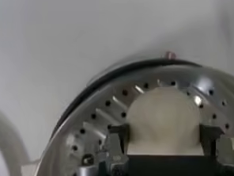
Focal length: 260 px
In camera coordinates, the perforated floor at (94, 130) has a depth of 0.328 m.
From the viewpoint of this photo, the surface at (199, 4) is 0.461 m away.
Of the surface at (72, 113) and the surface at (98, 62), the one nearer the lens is the surface at (72, 113).
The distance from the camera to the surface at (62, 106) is 0.473 m.
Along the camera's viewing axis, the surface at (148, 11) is 0.457 m out.
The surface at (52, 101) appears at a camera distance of 0.470 m.
